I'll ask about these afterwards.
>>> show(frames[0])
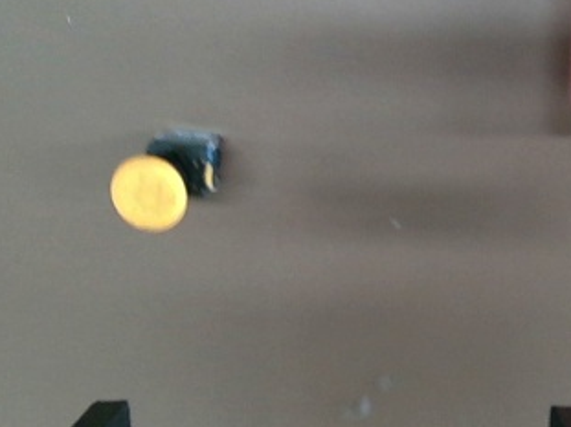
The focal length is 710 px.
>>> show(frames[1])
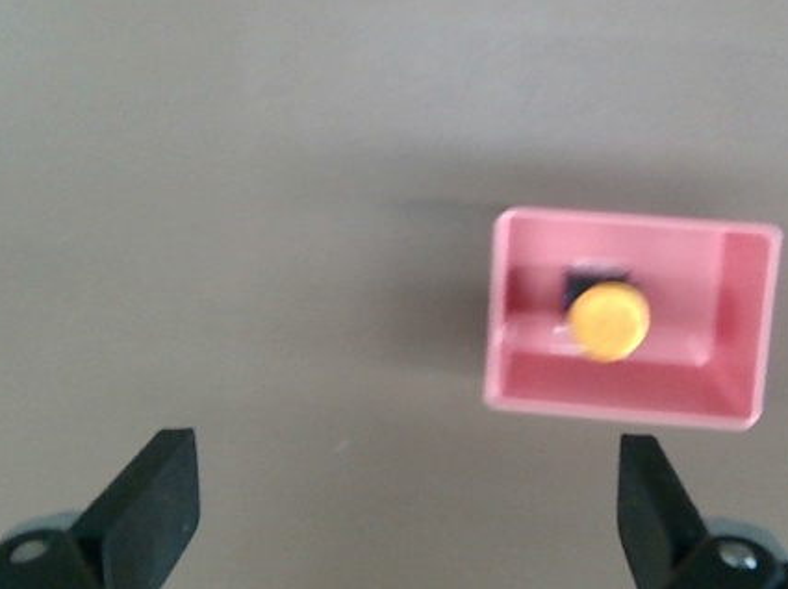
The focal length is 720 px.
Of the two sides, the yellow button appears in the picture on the right.
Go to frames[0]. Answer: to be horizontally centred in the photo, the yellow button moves right.
